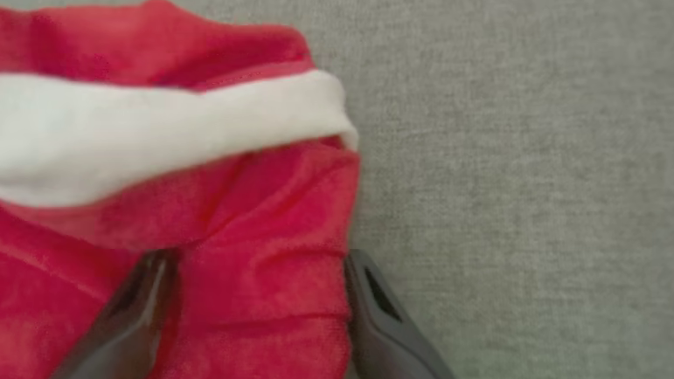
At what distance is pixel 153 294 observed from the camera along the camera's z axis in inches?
3.24

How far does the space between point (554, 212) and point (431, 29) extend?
0.059 meters

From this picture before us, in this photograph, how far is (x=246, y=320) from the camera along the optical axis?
7.8cm

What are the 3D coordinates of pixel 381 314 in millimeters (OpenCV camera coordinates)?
(8, 24, 82)

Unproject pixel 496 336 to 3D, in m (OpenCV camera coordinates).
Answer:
(0.031, 0.029, 0.088)

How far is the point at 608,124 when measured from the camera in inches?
4.13

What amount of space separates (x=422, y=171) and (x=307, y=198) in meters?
0.031

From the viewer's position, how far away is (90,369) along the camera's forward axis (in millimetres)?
64

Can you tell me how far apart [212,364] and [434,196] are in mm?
61

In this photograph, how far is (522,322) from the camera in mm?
89

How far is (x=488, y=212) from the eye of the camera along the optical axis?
10.0cm

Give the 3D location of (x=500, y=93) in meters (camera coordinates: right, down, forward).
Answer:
(0.038, -0.022, 0.113)

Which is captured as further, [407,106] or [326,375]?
[407,106]

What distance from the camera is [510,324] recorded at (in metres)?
0.089

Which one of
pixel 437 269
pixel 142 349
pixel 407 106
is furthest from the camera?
pixel 407 106

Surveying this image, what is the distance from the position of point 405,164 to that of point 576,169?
0.115 feet

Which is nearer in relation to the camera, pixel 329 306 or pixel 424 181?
pixel 329 306

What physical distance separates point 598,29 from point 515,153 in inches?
1.55

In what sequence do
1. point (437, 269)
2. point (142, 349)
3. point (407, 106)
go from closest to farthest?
1. point (142, 349)
2. point (437, 269)
3. point (407, 106)

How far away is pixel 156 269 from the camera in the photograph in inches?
3.48

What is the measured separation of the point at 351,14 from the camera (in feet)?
0.444

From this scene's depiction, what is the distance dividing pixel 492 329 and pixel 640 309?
1.02 inches
